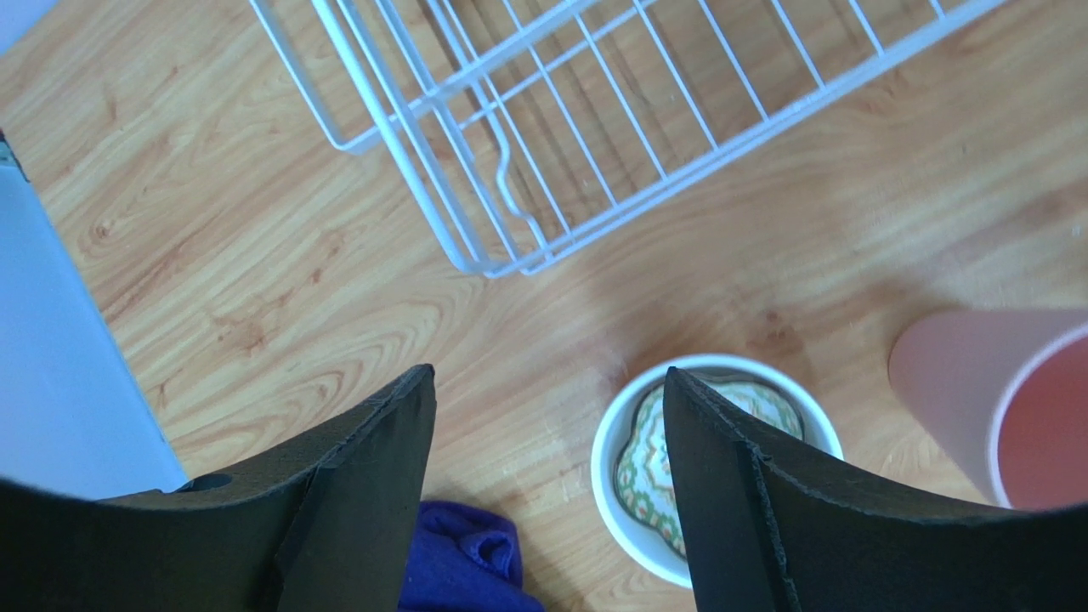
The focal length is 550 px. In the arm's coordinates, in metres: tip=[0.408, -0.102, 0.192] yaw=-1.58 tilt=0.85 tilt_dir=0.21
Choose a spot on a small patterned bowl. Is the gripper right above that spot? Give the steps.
Small patterned bowl: at (731, 372)
Spot straight below the gripper: (624, 327)
Gap right in the image ≈ 0.057 m
Gap up in the image ≈ -0.015 m
Image right, in the arm's axes = (cos(yaw), sin(yaw)) = (cos(-1.58), sin(-1.58)) = (-0.009, -1.000)
Image up, in the arm's axes = (-sin(yaw), cos(yaw)) = (1.000, -0.009)
Move = gap right · image right + gap up · image up = 0.057 · (-0.009, -1.000) + (-0.015) · (1.000, -0.009) = (-0.016, -0.057) m
Goal = tip + move = (0.408, -0.102) + (-0.016, -0.057) = (0.392, -0.159) m
Length of the move = √((-0.016)² + (-0.057)²) = 0.059 m
Lined up (within 0.02 m)? 0.059 ≥ 0.02, so no
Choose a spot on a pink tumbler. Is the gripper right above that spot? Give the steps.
Pink tumbler: at (988, 368)
Spot straight below the gripper: (624, 327)
Gap right in the image ≈ 0.135 m
Gap up in the image ≈ -0.001 m
Image right, in the arm's axes = (cos(yaw), sin(yaw)) = (cos(-1.58), sin(-1.58)) = (-0.009, -1.000)
Image up, in the arm's axes = (-sin(yaw), cos(yaw)) = (1.000, -0.009)
Move = gap right · image right + gap up · image up = 0.135 · (-0.009, -1.000) + (-0.001) · (1.000, -0.009) = (-0.002, -0.135) m
Goal = tip + move = (0.408, -0.102) + (-0.002, -0.135) = (0.406, -0.237) m
Length of the move = √((-0.002)² + (-0.135)²) = 0.135 m
Lined up (within 0.02 m)? 0.135 ≥ 0.02, so no
